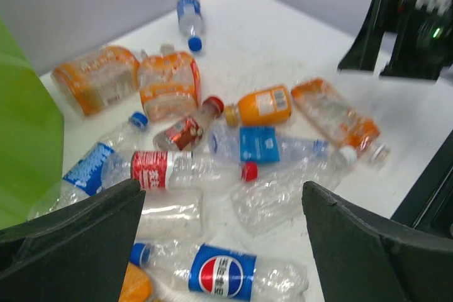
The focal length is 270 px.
In Hebrew reading order, which of the orange-label bottle at x=95, y=78 or the stubby orange bottle at x=263, y=109 would be read last?
the orange-label bottle
If the box drawn around the stubby orange bottle at x=263, y=109 is expanded until it covers the orange-label bottle at x=95, y=78 too, which vertical edge of the box stays where it was, the left or right one?
right
